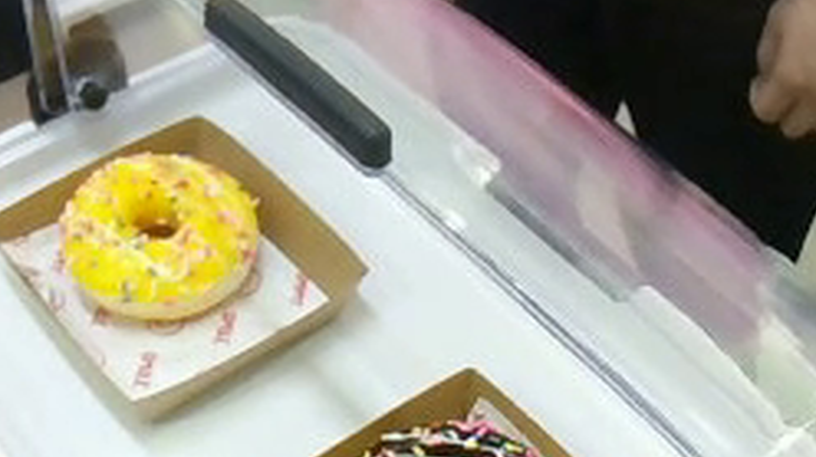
if the fingers only open to 1.8 inches, is the yellow donut located at x=159, y=231 too wide for them? Format: JSON
Answer:
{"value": true}
State which way the yellow donut located at x=159, y=231 must move sideways for it to be horizontally centred in the photo. Format: JSON
Answer:
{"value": "right"}
